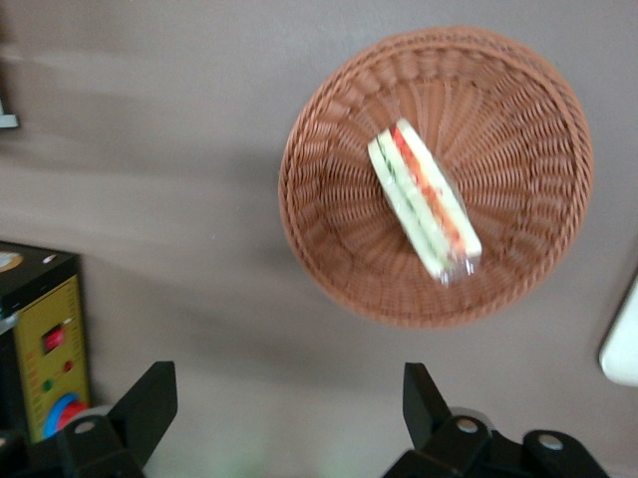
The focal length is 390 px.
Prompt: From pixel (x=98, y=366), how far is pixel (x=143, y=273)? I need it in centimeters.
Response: Approximately 17.5 centimeters.

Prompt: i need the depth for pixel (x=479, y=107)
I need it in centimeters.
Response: About 37.9 centimeters.

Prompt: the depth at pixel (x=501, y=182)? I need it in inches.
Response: I'd estimate 15.9 inches.

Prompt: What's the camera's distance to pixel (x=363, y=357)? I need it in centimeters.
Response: The depth is 50.7 centimeters.

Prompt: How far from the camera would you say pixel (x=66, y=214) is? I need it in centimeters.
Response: The camera is 46.5 centimeters from pixel (x=66, y=214).

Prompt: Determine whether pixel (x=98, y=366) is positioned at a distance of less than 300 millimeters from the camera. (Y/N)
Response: N.

